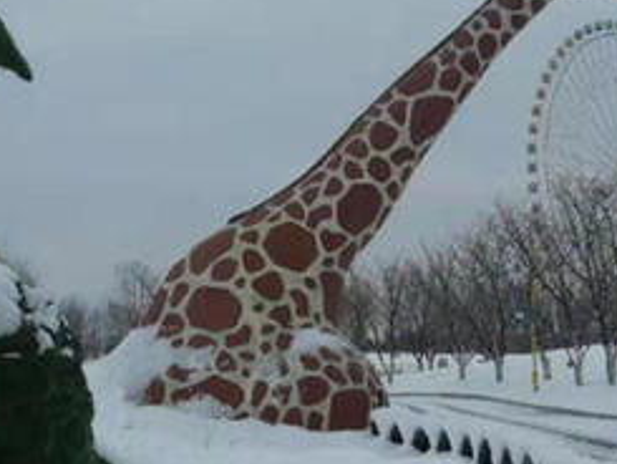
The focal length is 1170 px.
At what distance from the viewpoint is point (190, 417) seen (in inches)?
471

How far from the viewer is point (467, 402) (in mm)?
28375

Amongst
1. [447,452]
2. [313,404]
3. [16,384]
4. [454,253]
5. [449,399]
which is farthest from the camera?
[454,253]

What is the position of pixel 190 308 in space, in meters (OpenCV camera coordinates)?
(-1.22, 0.81, 12.73)

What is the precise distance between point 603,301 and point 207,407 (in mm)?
19674

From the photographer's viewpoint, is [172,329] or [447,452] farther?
[172,329]

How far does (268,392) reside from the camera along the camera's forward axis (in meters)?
12.2

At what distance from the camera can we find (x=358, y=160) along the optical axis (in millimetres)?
13420

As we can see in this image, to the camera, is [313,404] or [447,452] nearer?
[447,452]

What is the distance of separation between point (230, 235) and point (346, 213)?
50.9 inches

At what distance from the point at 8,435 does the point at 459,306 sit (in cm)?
4196

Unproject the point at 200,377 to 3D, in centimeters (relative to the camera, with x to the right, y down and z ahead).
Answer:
(-108, 149, 1234)

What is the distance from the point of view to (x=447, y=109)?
45.1 ft

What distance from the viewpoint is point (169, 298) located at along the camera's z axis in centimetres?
1288

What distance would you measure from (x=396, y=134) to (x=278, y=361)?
3030mm

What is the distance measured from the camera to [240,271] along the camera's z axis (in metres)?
12.8

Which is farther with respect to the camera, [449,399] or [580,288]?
[580,288]

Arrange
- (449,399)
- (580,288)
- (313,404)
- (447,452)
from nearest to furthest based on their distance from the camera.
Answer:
(447,452)
(313,404)
(449,399)
(580,288)

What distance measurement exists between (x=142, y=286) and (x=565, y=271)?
32.8m

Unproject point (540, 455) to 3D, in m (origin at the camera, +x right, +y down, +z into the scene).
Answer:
(1.57, 1.52, 7.84)

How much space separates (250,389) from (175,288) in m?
1.47

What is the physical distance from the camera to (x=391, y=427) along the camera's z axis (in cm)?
1152

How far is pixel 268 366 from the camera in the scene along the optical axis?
40.5 feet
